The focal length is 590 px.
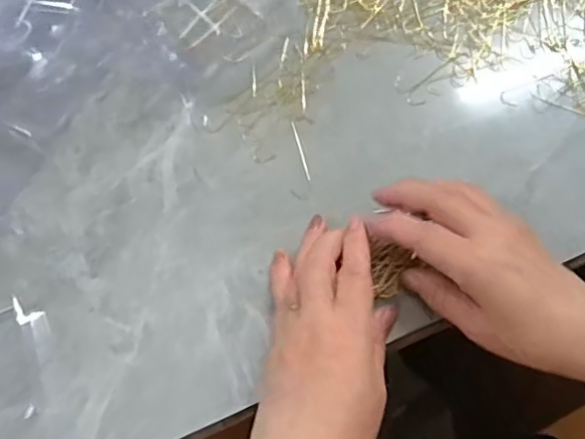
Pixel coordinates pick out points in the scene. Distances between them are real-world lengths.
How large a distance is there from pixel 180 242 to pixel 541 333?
24.0 centimetres

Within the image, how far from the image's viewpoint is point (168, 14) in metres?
0.478

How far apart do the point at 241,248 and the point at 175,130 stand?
10.6cm

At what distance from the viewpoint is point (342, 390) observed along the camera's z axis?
0.325 meters

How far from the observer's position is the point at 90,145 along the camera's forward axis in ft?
1.521

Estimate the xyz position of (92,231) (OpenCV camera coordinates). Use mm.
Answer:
(-126, 5, 440)

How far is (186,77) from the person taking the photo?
46.4 centimetres

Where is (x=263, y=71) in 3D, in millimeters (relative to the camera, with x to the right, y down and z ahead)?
(-20, -113, 456)

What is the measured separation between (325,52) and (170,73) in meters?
0.116

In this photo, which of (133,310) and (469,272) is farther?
(133,310)

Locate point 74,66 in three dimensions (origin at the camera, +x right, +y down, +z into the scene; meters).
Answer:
(-0.156, -0.116, 0.479)

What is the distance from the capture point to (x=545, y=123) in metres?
0.403

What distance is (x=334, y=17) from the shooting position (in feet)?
1.508

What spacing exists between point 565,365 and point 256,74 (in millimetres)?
296

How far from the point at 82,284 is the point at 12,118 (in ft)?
0.452

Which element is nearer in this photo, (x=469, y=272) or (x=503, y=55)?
(x=469, y=272)

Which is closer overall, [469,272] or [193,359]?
[469,272]

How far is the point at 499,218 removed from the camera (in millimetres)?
338

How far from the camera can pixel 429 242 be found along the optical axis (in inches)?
13.15

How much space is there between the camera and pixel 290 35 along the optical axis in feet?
1.513

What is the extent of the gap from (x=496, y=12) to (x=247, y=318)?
0.294 meters
